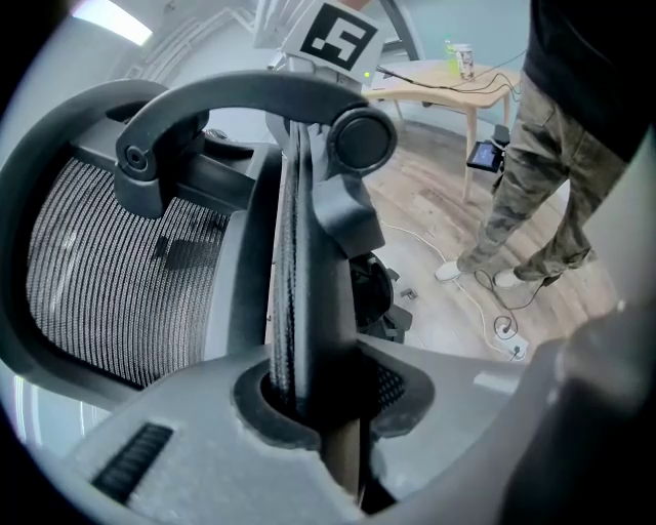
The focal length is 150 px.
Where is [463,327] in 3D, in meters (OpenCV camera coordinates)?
(0.769, 0.378, 0.669)

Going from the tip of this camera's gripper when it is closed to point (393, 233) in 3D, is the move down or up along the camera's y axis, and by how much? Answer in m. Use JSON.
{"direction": "up", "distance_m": 0.261}

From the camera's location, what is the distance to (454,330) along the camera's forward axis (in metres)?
0.692

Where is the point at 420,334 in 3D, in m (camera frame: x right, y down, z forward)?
(0.551, 0.439, 0.787)

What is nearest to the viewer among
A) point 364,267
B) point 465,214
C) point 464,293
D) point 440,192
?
point 364,267

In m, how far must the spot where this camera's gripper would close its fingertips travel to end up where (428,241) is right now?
1.091

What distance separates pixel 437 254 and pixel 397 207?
496 mm

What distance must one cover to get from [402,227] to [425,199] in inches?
12.08

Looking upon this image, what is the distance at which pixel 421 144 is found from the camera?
121.4 centimetres

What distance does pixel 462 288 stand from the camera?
74.2 centimetres

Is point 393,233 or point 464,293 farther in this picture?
point 393,233

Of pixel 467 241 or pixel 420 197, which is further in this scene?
pixel 420 197

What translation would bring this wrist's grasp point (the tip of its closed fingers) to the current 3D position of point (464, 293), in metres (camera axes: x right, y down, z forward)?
(0.798, 0.140, 0.616)

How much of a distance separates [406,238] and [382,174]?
0.741 meters

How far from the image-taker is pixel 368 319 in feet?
0.909

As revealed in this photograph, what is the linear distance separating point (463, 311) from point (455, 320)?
7.2 centimetres

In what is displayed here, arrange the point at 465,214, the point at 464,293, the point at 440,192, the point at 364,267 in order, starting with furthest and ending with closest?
the point at 440,192 > the point at 465,214 > the point at 464,293 > the point at 364,267

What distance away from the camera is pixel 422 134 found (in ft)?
4.064

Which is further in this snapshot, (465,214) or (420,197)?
(420,197)

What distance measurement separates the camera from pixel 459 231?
2.764 ft

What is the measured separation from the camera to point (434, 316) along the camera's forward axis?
30.86 inches

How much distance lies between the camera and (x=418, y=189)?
1.099 metres

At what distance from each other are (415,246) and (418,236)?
0.082m

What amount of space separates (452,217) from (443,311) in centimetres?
64.2

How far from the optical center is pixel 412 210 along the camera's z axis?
3.522 feet

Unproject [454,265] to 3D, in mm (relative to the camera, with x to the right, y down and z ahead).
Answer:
(737, 24, 754)
